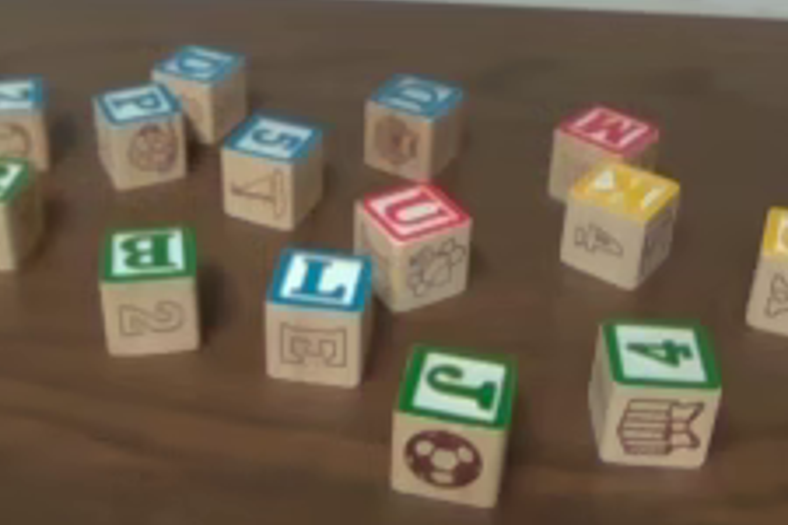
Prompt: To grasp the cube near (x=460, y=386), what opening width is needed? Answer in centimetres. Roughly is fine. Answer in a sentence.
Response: I'd estimate 3 cm.

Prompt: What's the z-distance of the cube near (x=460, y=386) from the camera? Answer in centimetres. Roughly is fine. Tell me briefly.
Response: Approximately 31 cm.

